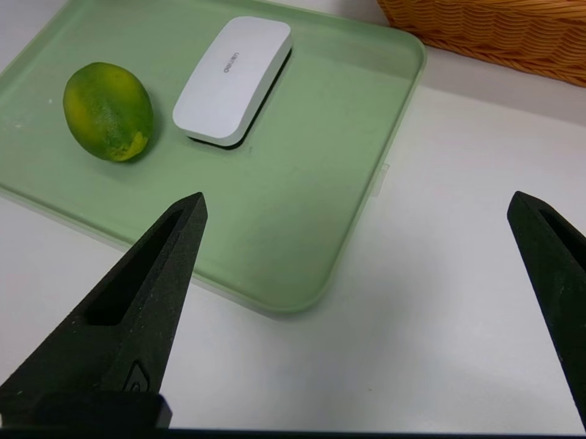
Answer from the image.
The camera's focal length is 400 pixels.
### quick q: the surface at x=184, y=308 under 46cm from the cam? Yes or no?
Yes

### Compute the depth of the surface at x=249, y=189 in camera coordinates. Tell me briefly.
Estimated at 31.8cm.

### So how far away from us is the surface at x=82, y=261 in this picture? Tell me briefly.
31.8cm.

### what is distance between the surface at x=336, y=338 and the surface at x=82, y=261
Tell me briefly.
They're about 20.5cm apart.

